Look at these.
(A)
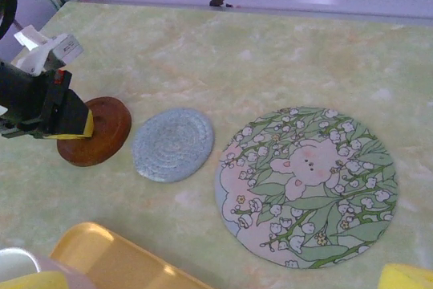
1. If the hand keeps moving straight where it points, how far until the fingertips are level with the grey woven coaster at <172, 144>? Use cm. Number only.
28.4
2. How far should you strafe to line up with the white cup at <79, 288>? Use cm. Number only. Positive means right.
-12.0
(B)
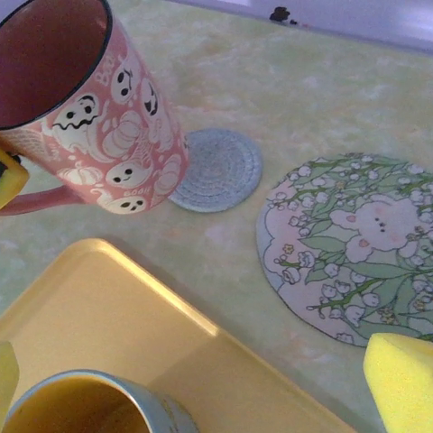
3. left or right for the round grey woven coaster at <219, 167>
right
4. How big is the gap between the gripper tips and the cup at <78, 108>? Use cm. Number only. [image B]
11.6
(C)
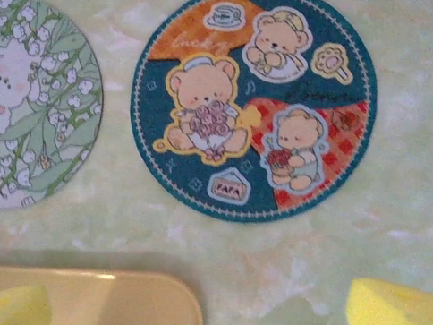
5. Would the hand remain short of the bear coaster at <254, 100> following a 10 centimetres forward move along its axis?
yes
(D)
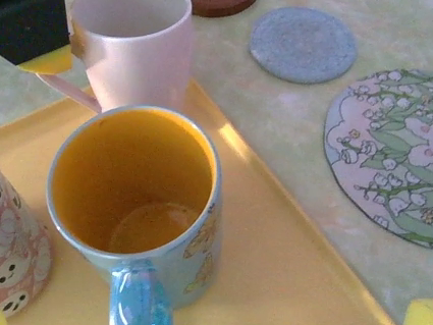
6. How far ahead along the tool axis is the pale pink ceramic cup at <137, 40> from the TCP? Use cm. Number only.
18.5
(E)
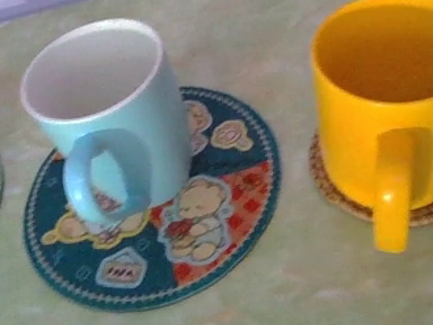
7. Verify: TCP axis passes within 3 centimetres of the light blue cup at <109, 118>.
no
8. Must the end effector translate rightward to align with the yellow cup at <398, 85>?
yes
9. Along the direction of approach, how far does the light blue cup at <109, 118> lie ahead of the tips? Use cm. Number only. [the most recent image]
16.4
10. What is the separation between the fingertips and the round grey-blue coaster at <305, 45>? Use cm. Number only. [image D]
35.6
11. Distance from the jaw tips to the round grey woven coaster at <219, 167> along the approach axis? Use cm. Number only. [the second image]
27.4
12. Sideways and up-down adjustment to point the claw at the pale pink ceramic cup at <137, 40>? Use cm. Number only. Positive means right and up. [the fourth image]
[-4.0, 4.1]
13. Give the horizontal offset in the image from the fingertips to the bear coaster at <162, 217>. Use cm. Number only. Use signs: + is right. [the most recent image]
-4.2
